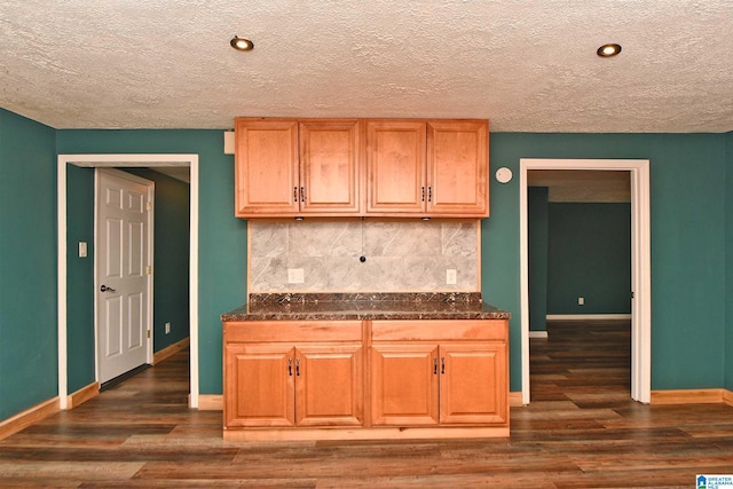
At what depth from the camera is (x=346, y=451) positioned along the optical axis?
268cm

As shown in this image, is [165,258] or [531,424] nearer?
[531,424]

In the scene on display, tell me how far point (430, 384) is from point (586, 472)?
3.32 ft

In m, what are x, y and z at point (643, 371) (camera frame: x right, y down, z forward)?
(2.34, 1.08, 3.54)

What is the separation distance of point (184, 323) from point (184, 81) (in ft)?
12.8

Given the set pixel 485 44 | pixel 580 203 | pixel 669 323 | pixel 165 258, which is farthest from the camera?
pixel 580 203

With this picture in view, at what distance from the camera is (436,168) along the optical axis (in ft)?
10.2

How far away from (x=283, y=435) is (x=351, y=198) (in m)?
1.72

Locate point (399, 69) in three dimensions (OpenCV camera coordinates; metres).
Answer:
(0.18, -0.97, 2.32)

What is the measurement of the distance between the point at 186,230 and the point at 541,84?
4.76m

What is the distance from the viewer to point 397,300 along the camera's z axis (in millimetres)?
3430

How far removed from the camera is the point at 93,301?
148 inches

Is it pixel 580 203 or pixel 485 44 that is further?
pixel 580 203

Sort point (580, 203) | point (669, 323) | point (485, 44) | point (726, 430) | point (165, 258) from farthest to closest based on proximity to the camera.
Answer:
point (580, 203) → point (165, 258) → point (669, 323) → point (726, 430) → point (485, 44)

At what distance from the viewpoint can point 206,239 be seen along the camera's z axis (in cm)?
349

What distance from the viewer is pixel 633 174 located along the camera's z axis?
360 cm

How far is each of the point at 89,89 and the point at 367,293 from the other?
2366 mm

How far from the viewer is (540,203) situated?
21.1ft

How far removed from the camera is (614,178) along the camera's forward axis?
6.52 meters

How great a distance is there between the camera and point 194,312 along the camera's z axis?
137 inches

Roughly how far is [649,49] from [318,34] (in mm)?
1641

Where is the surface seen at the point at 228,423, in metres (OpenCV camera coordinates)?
(-0.93, 1.20, 2.80)

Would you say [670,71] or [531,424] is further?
[531,424]
